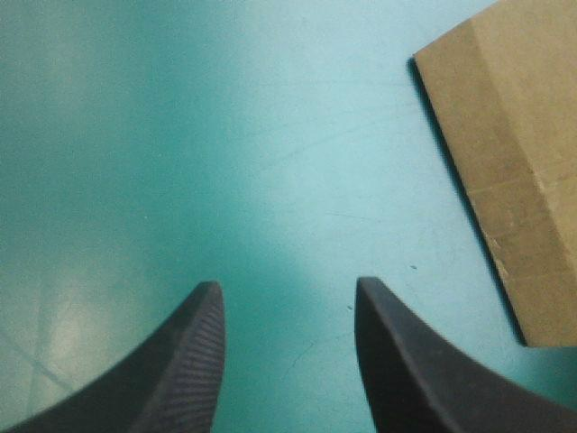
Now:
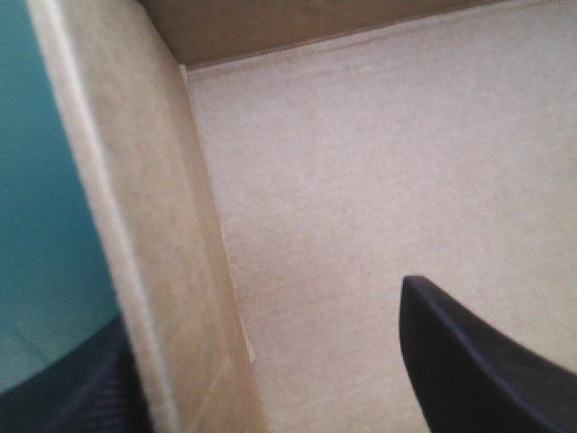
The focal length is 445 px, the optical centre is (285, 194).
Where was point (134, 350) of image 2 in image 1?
on the gripper
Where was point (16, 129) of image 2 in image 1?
out of view
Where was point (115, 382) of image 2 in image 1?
on the gripper
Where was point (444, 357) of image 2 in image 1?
on the gripper
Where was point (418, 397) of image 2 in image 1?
on the gripper
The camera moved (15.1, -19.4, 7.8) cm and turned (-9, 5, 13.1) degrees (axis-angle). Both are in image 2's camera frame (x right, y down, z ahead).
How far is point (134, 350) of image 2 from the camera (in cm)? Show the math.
Match in image 1: it moves with the camera, so can't triangulate
Estimated depth ≈ 8.9 cm
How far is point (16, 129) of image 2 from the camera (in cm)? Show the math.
Match in image 1: out of view, so can't triangulate
Estimated depth ≈ 18.1 cm
